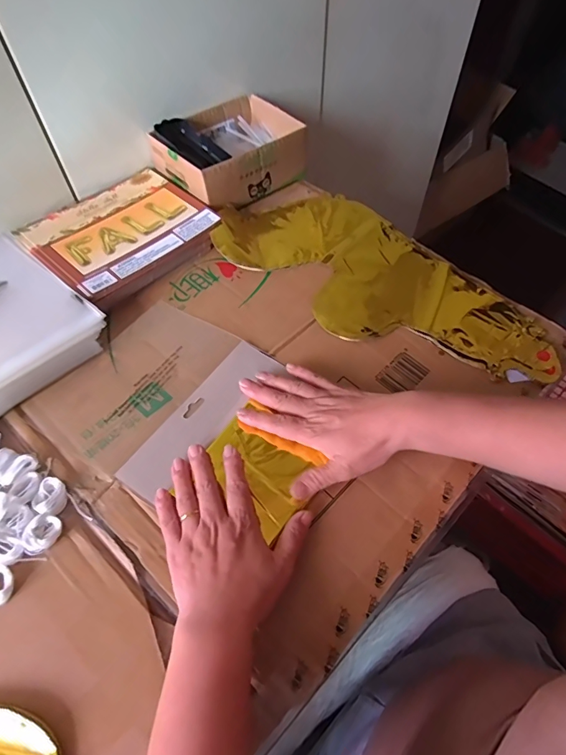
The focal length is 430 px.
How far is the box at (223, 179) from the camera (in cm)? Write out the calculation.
Edges: (151, 152), (306, 152)
Physical span ~ 22.0 cm
Span in the image = 306 - 151 = 155 px
Depth = focal length * physical span / span in the image = 430 * 22.0 / 155 = 61.0 cm
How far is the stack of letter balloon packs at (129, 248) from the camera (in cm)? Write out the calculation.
Edges: (15, 234), (218, 217)
Physical span ~ 25.9 cm
Span in the image = sqrt((218 - 15)**2 + (234 - 217)**2) = 204 px
Depth = focal length * physical span / span in the image = 430 * 25.9 / 204 = 54.6 cm
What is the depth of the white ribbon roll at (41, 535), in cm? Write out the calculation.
Edges: (57, 517), (24, 550)
Physical span ~ 4.0 cm
Span in the image = sqrt((57 - 24)**2 + (550 - 517)**2) = 47 px
Depth = focal length * physical span / span in the image = 430 * 4.0 / 47 = 36.6 cm
